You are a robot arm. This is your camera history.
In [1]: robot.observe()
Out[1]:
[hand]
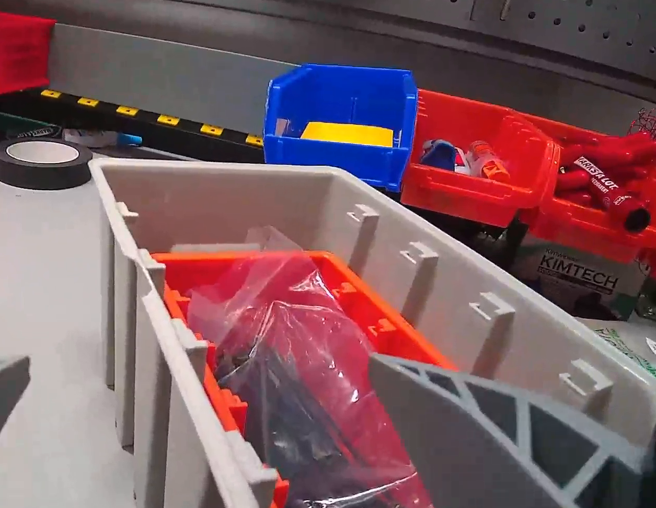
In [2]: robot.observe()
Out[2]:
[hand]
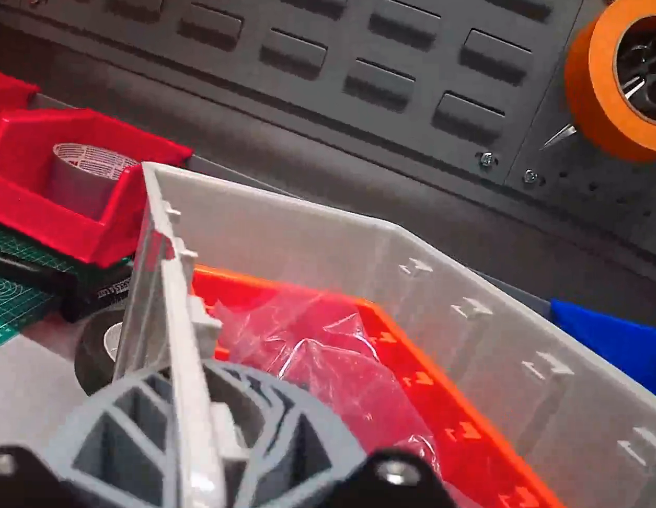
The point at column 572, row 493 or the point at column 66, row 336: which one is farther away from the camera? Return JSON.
{"estimate": "point at column 66, row 336"}
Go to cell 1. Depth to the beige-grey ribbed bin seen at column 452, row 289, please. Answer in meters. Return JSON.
{"estimate_m": 0.231}
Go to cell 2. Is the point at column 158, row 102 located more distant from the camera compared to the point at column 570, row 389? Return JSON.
{"estimate": true}
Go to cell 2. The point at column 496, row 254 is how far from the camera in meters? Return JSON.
{"estimate_m": 0.453}
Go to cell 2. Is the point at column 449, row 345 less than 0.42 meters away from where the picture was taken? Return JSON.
{"estimate": true}
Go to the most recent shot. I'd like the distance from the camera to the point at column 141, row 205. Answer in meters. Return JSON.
{"estimate_m": 0.332}
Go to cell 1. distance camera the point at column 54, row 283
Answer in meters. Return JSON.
{"estimate_m": 0.339}
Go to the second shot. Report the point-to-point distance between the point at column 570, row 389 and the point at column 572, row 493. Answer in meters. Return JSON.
{"estimate_m": 0.033}
